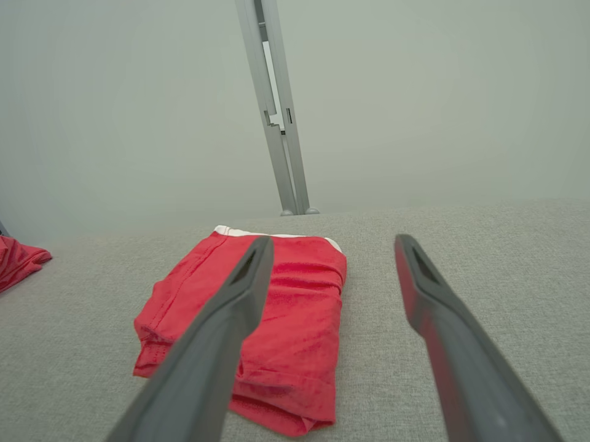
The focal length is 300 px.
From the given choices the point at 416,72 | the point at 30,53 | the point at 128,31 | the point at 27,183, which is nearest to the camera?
the point at 416,72

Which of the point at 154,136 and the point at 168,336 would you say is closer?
the point at 168,336

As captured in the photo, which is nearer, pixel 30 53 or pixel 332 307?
pixel 332 307

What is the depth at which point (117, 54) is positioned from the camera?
72.3 cm

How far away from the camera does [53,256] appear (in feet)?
1.75

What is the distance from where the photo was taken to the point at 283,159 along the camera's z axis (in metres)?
0.77

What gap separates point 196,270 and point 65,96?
79.6cm

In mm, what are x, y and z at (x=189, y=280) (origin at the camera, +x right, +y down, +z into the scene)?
(-91, 52, 271)

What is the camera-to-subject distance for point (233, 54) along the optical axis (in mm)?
679

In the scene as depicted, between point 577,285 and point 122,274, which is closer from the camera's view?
point 577,285

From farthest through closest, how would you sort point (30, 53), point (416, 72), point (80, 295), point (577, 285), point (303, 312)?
1. point (30, 53)
2. point (416, 72)
3. point (80, 295)
4. point (577, 285)
5. point (303, 312)

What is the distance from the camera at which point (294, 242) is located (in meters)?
0.32

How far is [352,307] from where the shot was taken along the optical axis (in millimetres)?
289

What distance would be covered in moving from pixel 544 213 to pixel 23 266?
0.76m

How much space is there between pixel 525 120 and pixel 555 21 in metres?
0.19

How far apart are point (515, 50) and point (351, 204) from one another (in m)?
0.48

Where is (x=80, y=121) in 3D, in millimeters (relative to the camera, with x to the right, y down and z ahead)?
(-558, -260, 821)

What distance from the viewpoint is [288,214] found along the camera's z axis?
83.9cm

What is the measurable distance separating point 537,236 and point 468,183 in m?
0.41

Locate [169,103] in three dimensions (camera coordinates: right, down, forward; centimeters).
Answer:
(-30.4, -28.6, 75.8)

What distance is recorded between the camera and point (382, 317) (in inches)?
10.69

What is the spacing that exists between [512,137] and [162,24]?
2.694 feet

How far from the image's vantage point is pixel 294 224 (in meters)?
0.47
